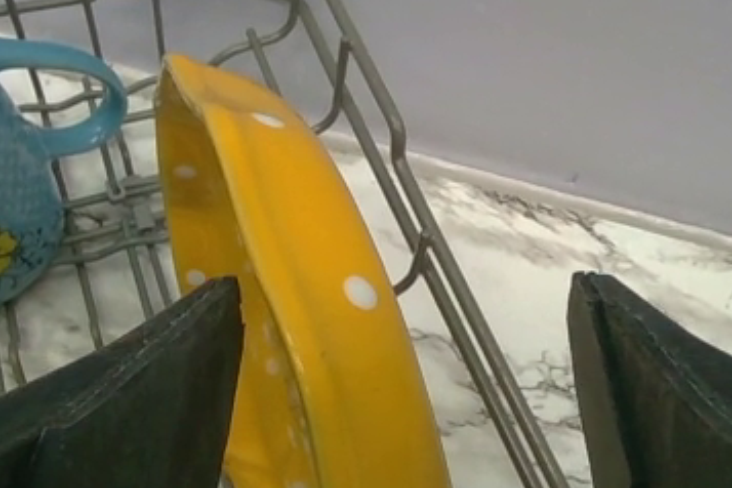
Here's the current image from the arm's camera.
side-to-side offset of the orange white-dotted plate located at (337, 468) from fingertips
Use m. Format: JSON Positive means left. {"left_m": 0.011}
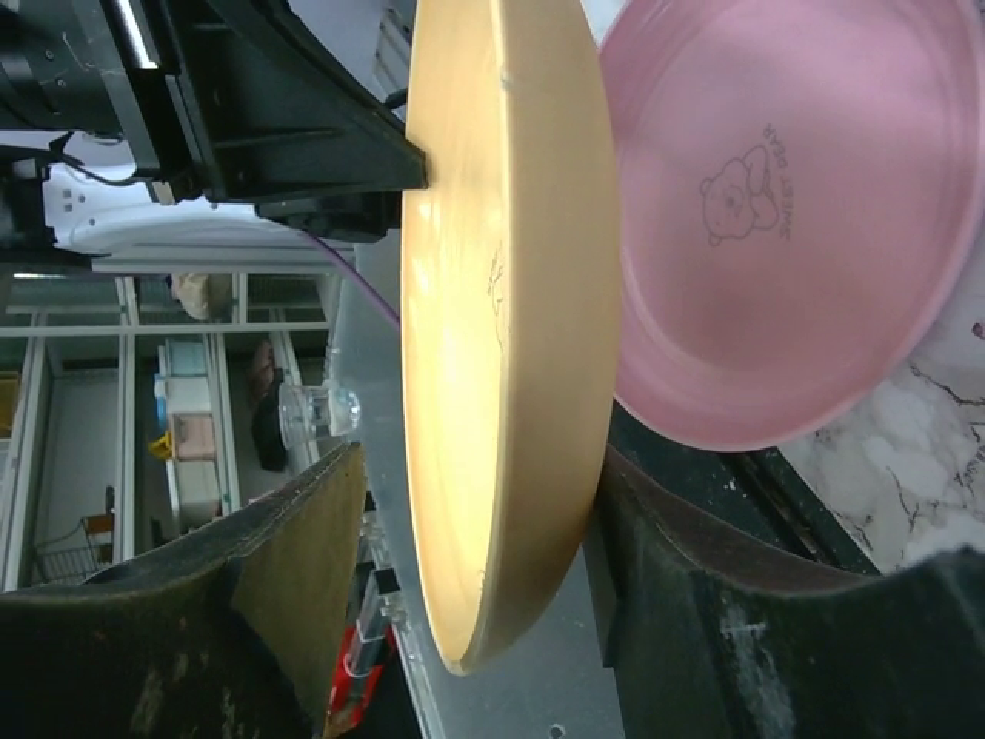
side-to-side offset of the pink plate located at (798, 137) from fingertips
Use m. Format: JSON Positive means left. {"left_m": -0.117}
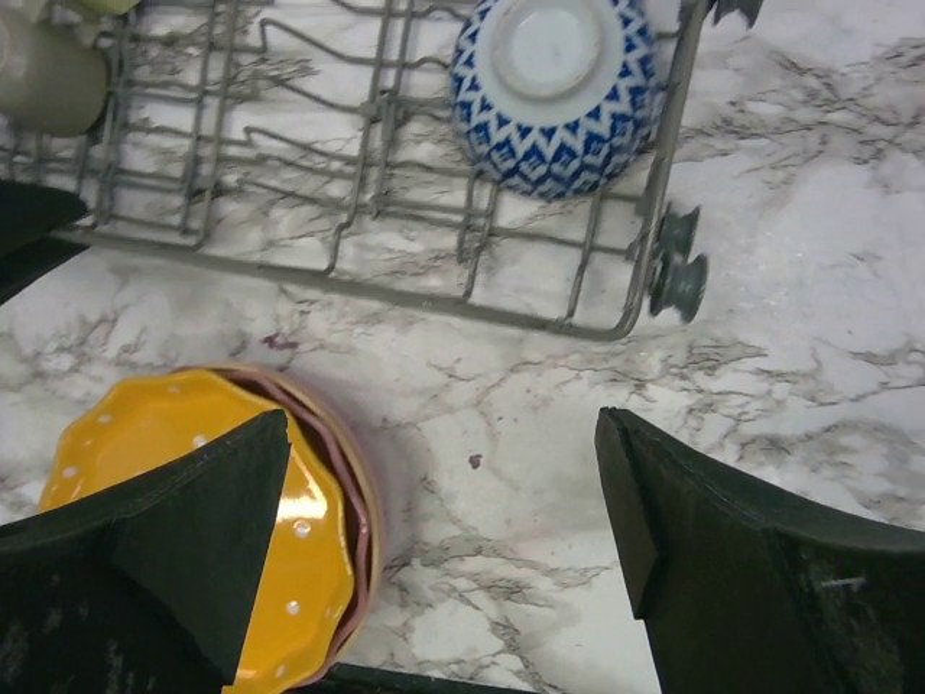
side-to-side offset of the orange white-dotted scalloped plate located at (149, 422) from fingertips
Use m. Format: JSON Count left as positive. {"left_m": 0.179}
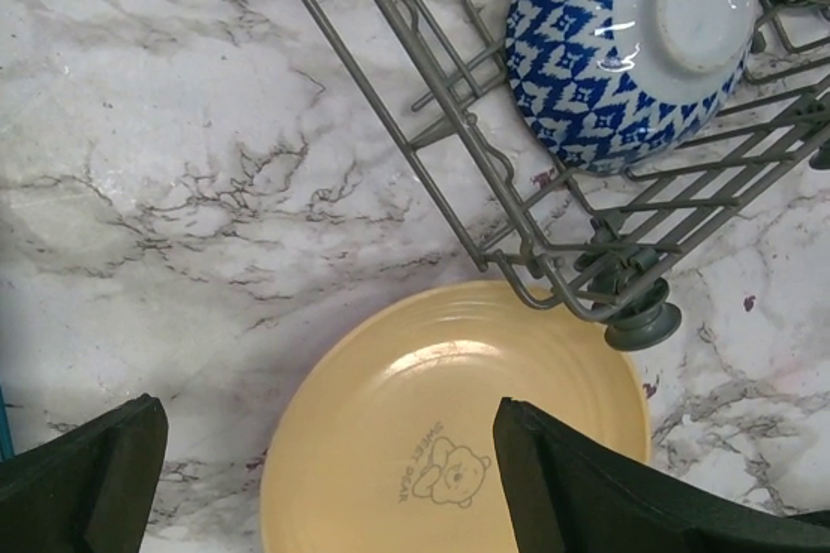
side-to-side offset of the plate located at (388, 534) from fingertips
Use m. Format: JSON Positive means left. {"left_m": -0.023}
